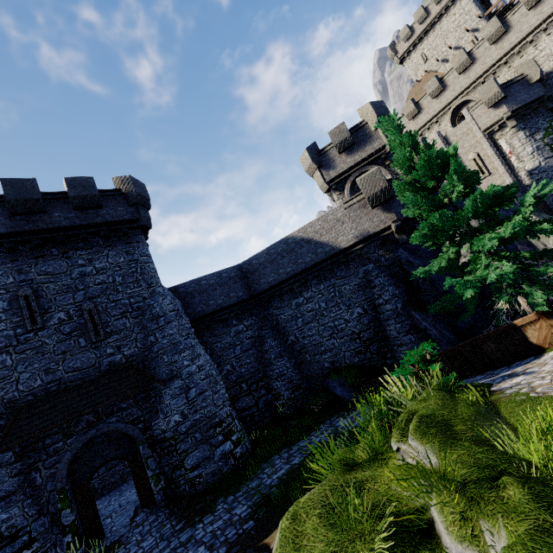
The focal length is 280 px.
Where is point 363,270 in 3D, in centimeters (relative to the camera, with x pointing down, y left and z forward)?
(-34, -532, 1694)

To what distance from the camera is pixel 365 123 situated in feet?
65.8

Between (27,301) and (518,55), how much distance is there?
139 feet

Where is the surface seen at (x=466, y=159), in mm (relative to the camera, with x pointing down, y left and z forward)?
(-11651, -18874, 27516)

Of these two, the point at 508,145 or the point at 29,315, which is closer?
the point at 29,315

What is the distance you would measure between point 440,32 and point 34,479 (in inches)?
2415

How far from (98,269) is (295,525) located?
1531 cm

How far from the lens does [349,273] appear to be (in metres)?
17.3

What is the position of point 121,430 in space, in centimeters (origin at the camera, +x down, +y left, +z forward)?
(713, 717, 1278)

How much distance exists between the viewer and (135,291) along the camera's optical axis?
50.3ft

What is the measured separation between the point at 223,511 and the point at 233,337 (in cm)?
1004

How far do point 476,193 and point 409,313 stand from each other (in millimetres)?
7438

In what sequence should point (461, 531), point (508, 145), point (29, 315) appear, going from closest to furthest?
point (461, 531) < point (29, 315) < point (508, 145)

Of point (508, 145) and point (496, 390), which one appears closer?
point (496, 390)

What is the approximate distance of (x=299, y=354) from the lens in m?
18.8

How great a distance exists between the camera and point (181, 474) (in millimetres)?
12867

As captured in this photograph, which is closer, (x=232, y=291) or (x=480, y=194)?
(x=480, y=194)

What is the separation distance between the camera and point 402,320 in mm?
14938

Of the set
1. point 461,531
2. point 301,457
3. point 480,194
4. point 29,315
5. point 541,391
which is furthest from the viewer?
point 29,315

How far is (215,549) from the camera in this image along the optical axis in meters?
8.20

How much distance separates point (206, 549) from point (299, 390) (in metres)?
10.0

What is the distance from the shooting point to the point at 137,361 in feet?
46.5

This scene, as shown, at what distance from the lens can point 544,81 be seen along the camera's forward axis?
24969 millimetres
